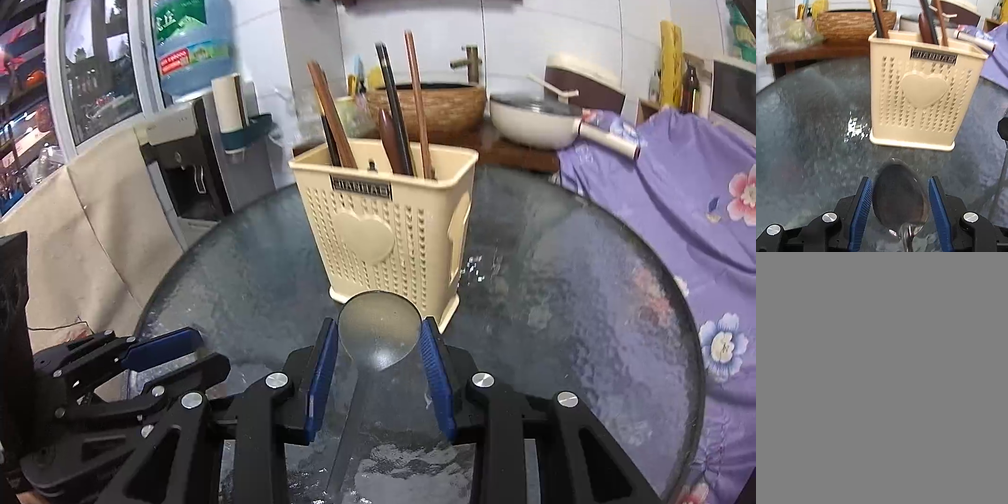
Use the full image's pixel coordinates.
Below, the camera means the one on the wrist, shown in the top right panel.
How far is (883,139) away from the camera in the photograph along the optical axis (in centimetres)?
29.2

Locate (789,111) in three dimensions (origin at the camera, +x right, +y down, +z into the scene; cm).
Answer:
(-18.8, -3.0, 35.9)

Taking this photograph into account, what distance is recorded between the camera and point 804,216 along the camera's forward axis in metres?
0.192

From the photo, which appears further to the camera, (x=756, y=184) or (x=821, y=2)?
(x=821, y=2)

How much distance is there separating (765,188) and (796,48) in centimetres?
70.0

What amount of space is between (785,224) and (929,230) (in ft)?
0.536

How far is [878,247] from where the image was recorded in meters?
0.170

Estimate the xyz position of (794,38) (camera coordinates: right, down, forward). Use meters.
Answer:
(-0.396, -0.386, 0.735)

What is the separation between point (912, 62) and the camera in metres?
0.211

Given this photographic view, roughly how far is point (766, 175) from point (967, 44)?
1.121ft

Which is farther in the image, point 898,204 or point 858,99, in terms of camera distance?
point 858,99

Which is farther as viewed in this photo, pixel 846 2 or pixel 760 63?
pixel 846 2

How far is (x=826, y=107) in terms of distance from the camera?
1.229ft

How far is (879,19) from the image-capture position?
0.234 metres

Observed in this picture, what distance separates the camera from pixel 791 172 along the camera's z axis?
24.1cm

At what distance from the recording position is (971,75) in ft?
0.684

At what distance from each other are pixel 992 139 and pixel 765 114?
44.7 centimetres
